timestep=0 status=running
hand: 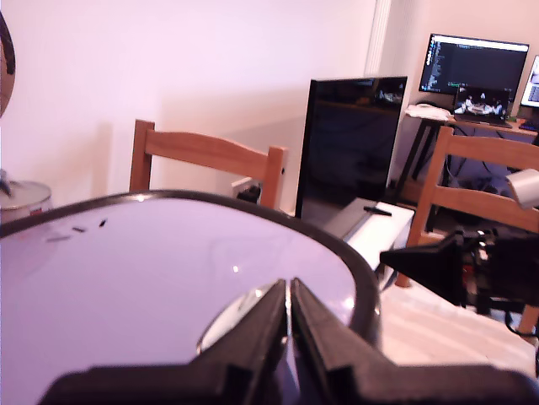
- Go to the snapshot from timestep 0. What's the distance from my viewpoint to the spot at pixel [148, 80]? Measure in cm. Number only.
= 76.2
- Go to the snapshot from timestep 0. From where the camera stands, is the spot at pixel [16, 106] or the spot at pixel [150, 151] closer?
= spot at pixel [16, 106]
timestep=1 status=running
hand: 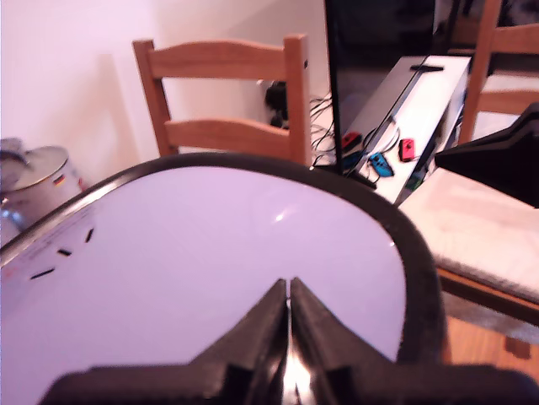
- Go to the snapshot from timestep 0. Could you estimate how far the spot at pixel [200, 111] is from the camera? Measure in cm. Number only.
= 90.6
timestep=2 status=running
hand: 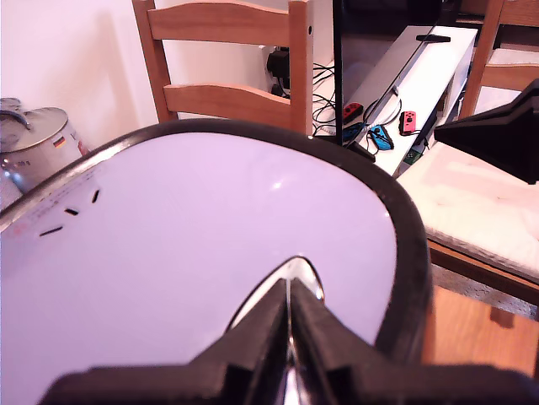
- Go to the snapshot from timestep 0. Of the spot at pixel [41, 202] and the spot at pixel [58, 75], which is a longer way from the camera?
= spot at pixel [58, 75]
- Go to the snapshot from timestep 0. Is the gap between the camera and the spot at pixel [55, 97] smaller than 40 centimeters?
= No.
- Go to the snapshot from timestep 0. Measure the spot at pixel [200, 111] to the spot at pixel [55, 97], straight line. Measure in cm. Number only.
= 33.9
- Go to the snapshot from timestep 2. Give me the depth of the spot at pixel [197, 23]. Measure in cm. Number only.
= 57.1
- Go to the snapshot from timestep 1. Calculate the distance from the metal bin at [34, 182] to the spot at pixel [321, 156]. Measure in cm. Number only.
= 61.6
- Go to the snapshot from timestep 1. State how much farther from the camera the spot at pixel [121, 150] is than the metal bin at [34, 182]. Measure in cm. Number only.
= 28.4
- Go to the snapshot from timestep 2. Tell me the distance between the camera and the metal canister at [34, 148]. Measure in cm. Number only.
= 42.5
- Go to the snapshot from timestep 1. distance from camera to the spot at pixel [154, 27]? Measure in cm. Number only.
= 70.1
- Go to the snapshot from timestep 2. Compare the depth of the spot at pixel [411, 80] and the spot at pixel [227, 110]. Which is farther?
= spot at pixel [411, 80]
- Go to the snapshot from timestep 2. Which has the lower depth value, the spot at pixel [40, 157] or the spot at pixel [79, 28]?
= spot at pixel [40, 157]
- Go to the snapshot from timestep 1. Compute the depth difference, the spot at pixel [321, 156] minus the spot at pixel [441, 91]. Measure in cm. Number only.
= -25.0
